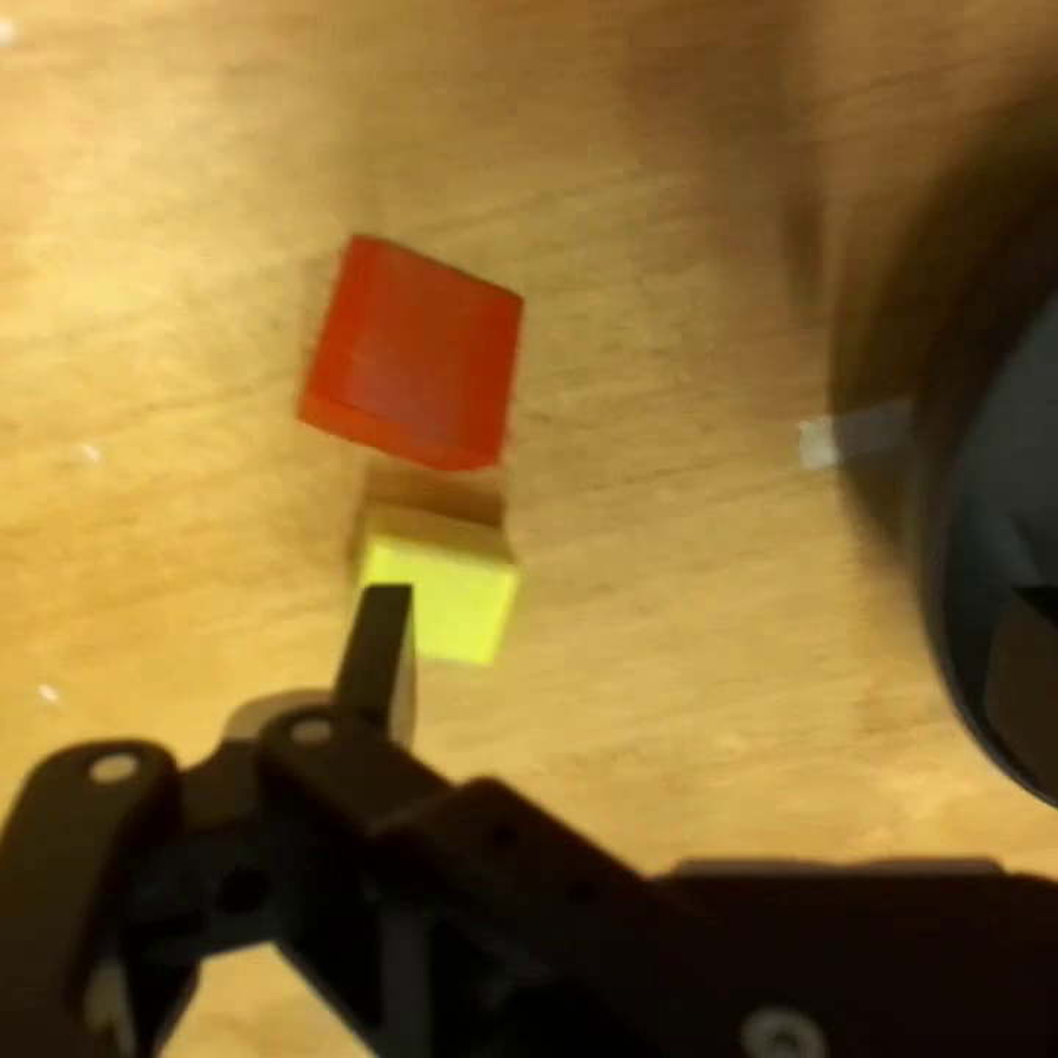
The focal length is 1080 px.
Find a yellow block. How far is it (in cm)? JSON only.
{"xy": [435, 553], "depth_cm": 24.1}
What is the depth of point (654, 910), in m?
0.08
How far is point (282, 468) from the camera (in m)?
0.26
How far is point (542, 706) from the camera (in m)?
0.30
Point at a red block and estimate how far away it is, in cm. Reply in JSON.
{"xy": [416, 354], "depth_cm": 21.9}
